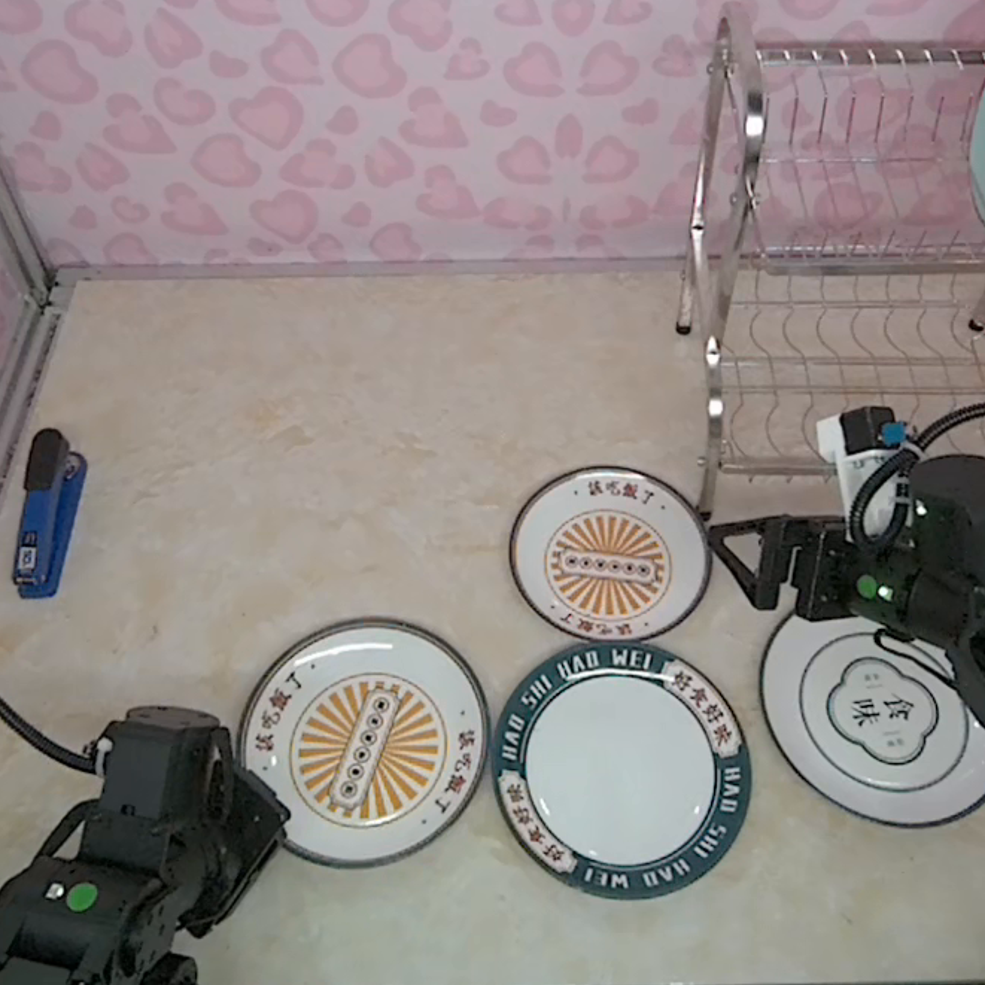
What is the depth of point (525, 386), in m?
1.136
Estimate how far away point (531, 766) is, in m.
0.874
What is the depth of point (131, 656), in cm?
95.5
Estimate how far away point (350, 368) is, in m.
1.151
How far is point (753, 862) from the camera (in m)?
0.838
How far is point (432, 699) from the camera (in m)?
0.913
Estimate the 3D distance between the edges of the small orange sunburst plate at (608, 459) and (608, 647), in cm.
17.9
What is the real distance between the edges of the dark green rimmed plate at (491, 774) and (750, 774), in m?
0.201
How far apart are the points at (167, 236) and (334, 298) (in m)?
0.204
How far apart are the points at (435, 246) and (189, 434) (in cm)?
34.5
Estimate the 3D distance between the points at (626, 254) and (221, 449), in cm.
49.4
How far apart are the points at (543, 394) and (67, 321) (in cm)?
52.3
